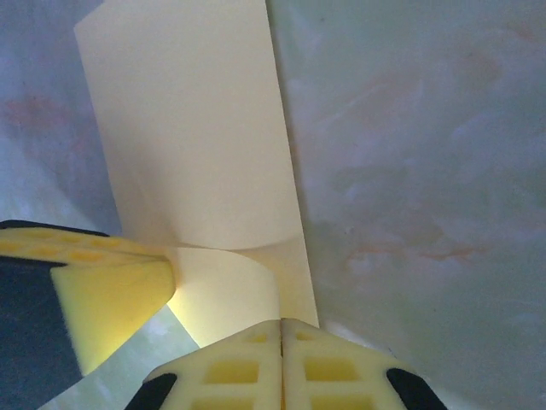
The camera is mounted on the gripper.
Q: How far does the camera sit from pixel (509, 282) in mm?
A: Somewhere near 73 millimetres.
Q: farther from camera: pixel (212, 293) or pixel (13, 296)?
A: That's pixel (212, 293).
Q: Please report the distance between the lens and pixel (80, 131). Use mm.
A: Roughly 158 millimetres from the viewpoint.
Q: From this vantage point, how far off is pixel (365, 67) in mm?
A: Depth: 81 millimetres.
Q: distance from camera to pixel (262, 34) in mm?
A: It's 94 millimetres away.
